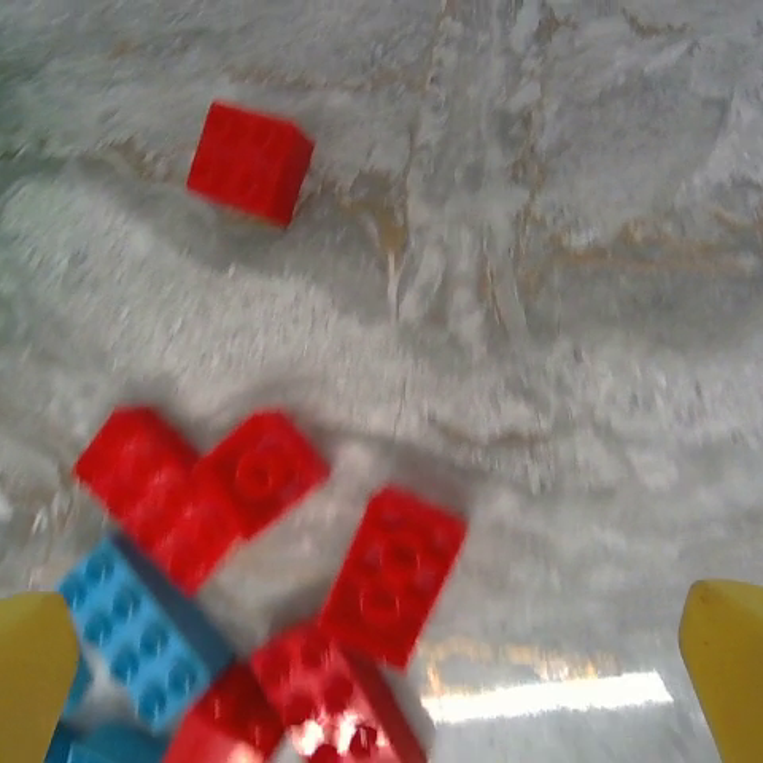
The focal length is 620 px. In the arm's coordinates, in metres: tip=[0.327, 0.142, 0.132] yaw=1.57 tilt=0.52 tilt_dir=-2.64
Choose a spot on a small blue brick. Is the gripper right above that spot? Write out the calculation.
Small blue brick: pixel (158, 644)
Going straight down, the gripper lands at: (470, 489)
Error right in the picture ≈ -0.106 m
Error up in the picture ≈ -0.053 m
Picture right, in the arm's axes = (cos(yaw), sin(yaw)) = (cos(1.57), sin(1.57)) = (0.001, 1.000)
Picture up, in the arm's axes = (-sin(yaw), cos(yaw)) = (-1.000, 0.001)
Move = error right × picture right + error up × picture up = -0.106 × (0.001, 1.000) + (-0.053) × (-1.000, 0.001) = (0.053, -0.106) m
New position = tip + move = (0.327, 0.142) + (0.053, -0.106) = (0.380, 0.036) m
Distance to move = √(0.053² + (-0.106)²) = 0.119 m
Lined up (within 0.02 m)? 0.119 ≥ 0.02, so no
